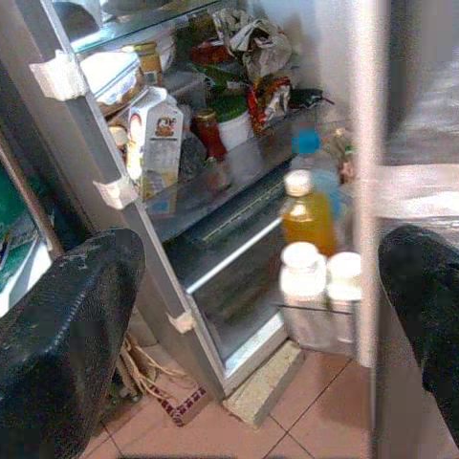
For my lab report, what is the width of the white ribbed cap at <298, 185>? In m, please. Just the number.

0.03

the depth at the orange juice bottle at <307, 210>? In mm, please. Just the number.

494

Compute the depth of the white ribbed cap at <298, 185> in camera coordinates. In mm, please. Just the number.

464

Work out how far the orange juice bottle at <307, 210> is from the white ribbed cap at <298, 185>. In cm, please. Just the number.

4

